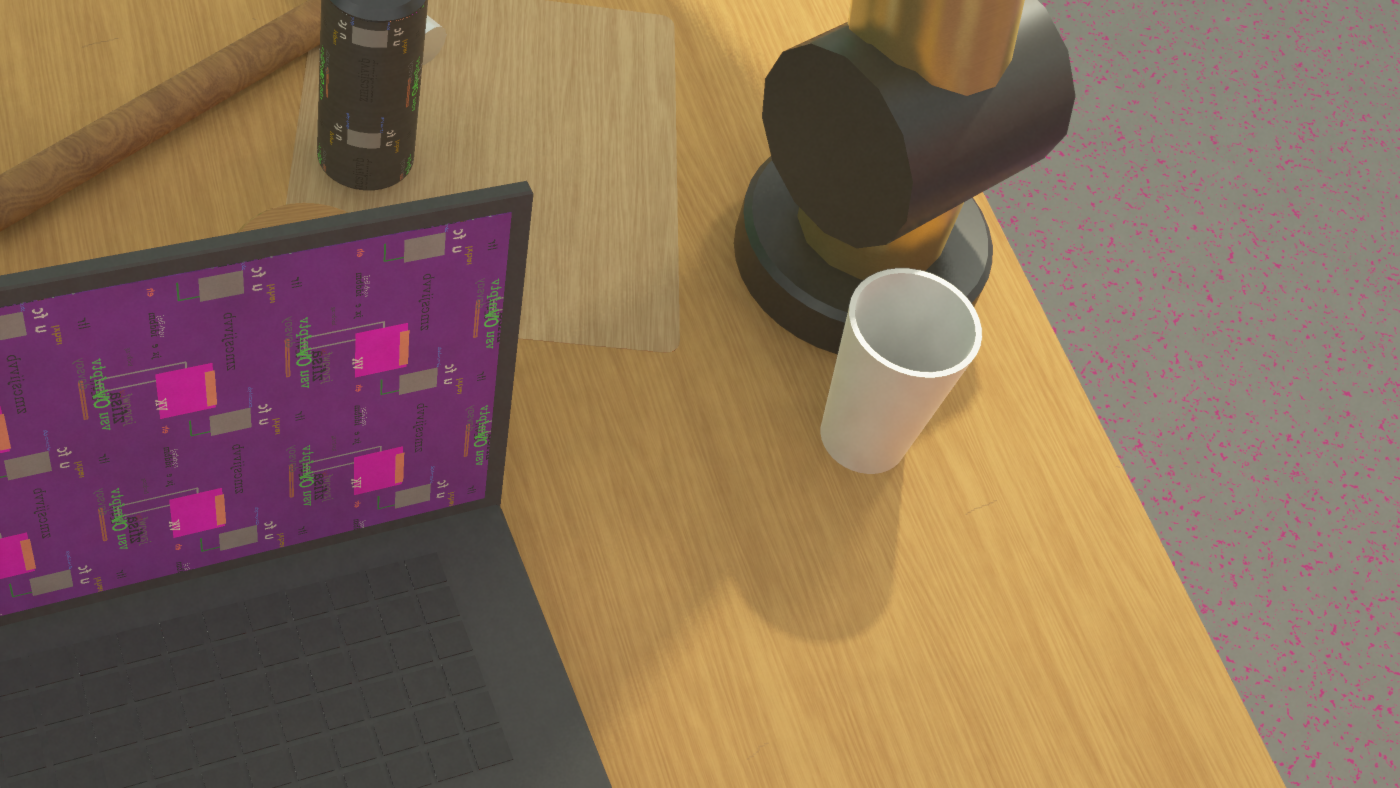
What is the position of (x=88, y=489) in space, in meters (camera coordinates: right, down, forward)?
(-0.256, 0.040, 0.777)

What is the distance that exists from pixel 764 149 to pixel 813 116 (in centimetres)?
16.9

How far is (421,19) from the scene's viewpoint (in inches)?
36.79

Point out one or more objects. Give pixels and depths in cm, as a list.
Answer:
- cup (887, 393): 90.3 cm

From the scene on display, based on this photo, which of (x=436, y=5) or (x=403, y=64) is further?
(x=436, y=5)

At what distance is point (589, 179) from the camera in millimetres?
1055

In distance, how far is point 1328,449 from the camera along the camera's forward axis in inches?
78.90

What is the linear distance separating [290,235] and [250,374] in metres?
0.076

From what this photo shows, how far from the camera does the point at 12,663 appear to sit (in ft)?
2.662

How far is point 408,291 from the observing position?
76.5 cm

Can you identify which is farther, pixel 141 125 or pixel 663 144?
pixel 663 144

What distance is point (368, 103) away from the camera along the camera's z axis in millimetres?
961

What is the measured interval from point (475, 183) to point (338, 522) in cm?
25.2

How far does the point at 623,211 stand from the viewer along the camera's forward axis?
1.046 meters

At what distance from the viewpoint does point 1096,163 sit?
2.197 metres

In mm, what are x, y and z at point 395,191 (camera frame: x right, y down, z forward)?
(-168, -112, 1024)

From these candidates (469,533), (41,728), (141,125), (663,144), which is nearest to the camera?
(41,728)

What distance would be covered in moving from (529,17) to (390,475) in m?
0.380
